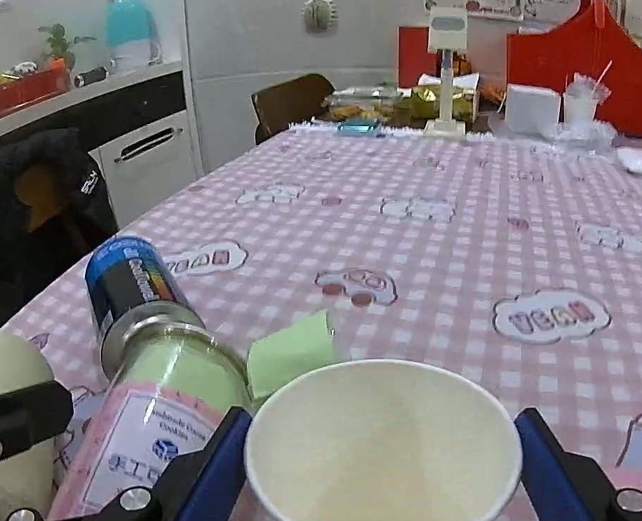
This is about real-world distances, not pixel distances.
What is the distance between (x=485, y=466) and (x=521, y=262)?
270 mm

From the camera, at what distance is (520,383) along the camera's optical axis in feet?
0.74

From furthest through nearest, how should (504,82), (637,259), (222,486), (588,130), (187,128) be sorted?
(187,128)
(504,82)
(588,130)
(637,259)
(222,486)

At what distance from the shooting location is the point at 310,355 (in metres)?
0.19

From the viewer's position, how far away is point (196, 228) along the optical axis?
453 millimetres

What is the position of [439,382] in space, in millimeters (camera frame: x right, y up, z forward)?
(36, -38, 127)

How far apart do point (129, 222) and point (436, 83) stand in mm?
1010

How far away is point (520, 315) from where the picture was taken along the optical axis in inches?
11.01

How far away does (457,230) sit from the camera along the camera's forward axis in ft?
1.31

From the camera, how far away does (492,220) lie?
1.361 feet

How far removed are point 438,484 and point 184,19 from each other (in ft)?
5.31

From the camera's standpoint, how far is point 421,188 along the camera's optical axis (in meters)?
0.50

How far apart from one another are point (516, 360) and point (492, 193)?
287 mm

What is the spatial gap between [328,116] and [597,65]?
0.63 meters

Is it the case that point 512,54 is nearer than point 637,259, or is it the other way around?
point 637,259

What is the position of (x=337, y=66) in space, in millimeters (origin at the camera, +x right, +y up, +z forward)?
(34, 595, 1240)

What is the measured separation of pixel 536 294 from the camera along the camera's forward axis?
11.79 inches

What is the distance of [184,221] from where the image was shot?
471 mm

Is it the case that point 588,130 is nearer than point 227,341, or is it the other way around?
point 227,341

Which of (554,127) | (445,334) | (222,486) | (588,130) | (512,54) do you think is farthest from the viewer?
(512,54)

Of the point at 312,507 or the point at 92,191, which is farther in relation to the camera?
the point at 92,191

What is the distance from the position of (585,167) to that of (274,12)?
1.08m

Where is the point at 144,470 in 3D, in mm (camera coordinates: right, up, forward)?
(-64, -69, 128)
